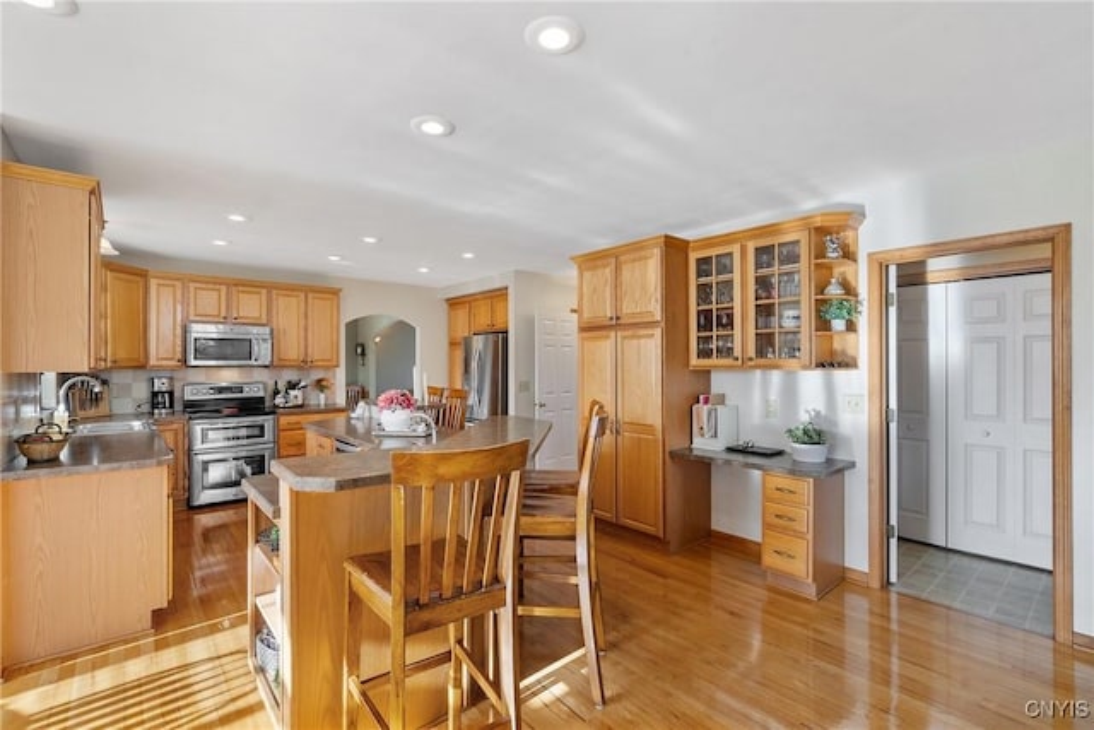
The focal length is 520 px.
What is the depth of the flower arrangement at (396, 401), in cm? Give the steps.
Edges: (376, 400), (416, 400)
Real span ≈ 24.1 cm
Span in the image = 416 - 376 = 40 px
Depth = focal length × real span / span in the image = 520 × 24.1 / 40 = 313.3 cm
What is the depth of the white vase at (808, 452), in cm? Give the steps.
Edges: (790, 452), (828, 454)
Real span ≈ 24.3 cm
Span in the image = √((828 - 790)² + (454 - 452)²) = 38 px
Depth = focal length × real span / span in the image = 520 × 24.3 / 38 = 332.5 cm
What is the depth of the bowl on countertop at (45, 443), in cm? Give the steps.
Edges: (14, 440), (68, 440)
Real span ≈ 26.3 cm
Span in the image = 68 - 14 = 54 px
Depth = focal length × real span / span in the image = 520 × 26.3 / 54 = 253.3 cm
